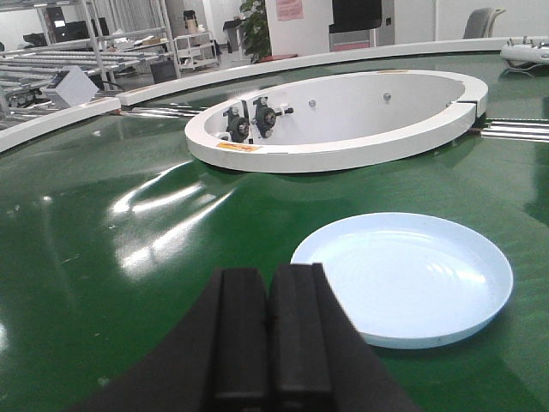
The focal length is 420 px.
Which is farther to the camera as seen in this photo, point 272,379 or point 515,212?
point 515,212

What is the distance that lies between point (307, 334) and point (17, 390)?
0.326 metres

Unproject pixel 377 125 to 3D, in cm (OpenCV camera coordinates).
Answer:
(29.4, -16.7, 112.0)

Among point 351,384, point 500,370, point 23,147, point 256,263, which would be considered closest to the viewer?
point 351,384

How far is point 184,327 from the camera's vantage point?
9.2cm

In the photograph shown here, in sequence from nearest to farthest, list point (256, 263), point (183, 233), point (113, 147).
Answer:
point (256, 263) < point (183, 233) < point (113, 147)

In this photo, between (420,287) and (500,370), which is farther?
(420,287)

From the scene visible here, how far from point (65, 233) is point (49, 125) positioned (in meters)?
0.695

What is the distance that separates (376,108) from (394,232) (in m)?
0.741

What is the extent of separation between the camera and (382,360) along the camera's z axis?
30.6cm

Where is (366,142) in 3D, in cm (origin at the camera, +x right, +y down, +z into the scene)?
(14.5, -6.8, 61.0)

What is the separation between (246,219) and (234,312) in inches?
16.65

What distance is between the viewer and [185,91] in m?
1.465

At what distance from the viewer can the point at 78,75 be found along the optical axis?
163.1 centimetres

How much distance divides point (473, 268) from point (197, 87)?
4.157 feet

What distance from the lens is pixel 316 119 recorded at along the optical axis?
1146mm

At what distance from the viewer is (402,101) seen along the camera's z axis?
1058 mm

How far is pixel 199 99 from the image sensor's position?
129.3 cm

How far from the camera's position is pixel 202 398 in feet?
0.230

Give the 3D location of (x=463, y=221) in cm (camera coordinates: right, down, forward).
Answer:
(20.9, 3.4, 45.0)

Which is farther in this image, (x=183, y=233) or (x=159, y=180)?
(x=159, y=180)

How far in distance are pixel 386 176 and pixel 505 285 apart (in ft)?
0.863

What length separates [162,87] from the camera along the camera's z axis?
4.708ft
